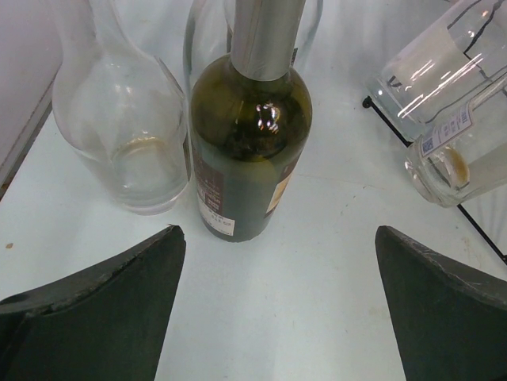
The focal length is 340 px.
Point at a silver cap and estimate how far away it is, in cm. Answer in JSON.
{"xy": [266, 17], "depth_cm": 12.8}
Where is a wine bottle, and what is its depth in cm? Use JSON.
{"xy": [250, 99], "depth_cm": 17.0}
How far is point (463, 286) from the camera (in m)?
0.081
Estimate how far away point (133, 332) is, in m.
0.099
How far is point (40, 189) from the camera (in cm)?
33.8
